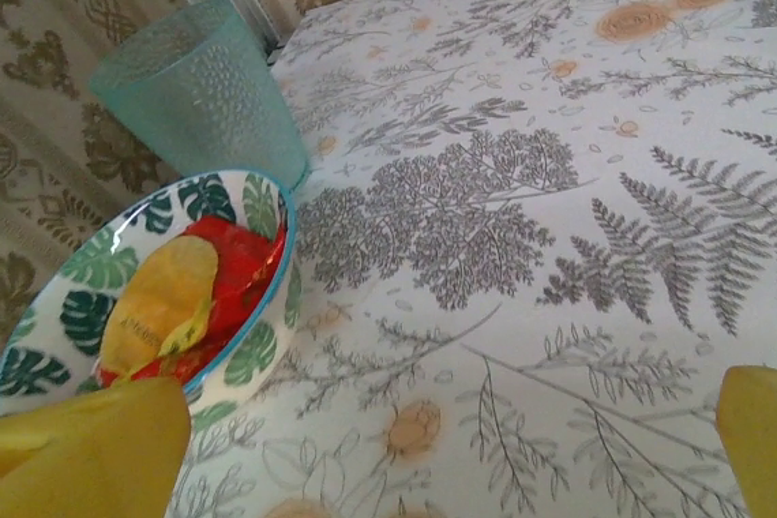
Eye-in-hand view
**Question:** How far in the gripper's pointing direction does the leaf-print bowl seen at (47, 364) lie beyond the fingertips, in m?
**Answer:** Looks like 0.085 m.

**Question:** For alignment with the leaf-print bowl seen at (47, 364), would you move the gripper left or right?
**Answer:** Should be left.

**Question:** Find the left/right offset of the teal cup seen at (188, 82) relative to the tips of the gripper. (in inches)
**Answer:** Roughly 4.4 in left for the teal cup seen at (188, 82).

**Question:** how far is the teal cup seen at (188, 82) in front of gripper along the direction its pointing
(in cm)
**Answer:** The teal cup seen at (188, 82): 16.2 cm.

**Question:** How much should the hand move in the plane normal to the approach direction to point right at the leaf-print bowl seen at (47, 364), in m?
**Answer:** The sideways and vertical offset from the gripper's axis to the leaf-print bowl seen at (47, 364) is 0.154 m left and 0.071 m down.

